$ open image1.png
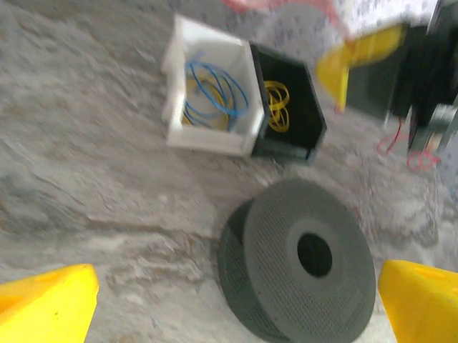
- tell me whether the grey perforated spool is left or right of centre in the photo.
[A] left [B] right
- [B] right
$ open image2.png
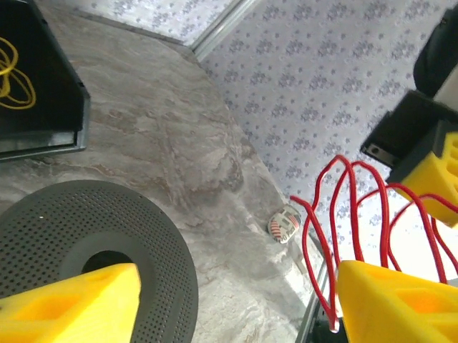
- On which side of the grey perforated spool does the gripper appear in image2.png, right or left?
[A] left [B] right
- [B] right
